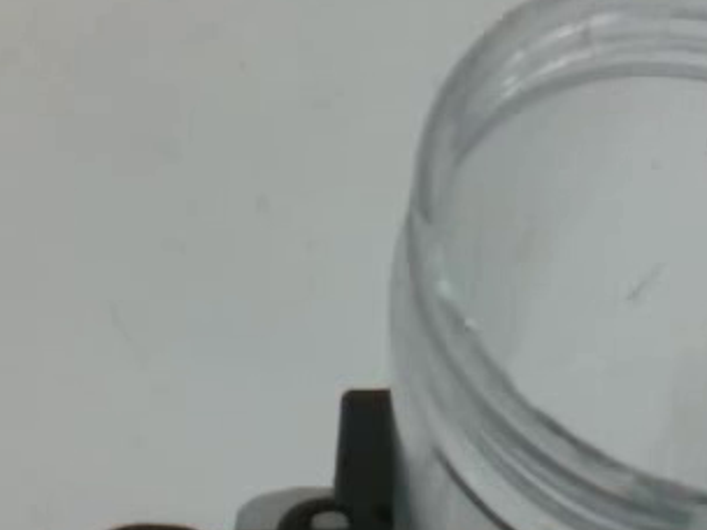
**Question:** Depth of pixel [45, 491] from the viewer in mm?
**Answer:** Maybe 631 millimetres.

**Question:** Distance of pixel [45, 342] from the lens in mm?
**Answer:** Depth: 683 millimetres.

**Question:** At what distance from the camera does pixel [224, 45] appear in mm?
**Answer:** Maybe 818 millimetres.

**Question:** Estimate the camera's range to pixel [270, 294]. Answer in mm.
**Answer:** Approximately 704 millimetres.

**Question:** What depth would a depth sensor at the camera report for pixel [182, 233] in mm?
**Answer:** 728 millimetres, roughly.

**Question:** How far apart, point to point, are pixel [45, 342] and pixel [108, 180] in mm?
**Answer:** Somewhere around 109 millimetres.

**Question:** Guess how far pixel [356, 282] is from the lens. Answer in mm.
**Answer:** Around 709 millimetres.

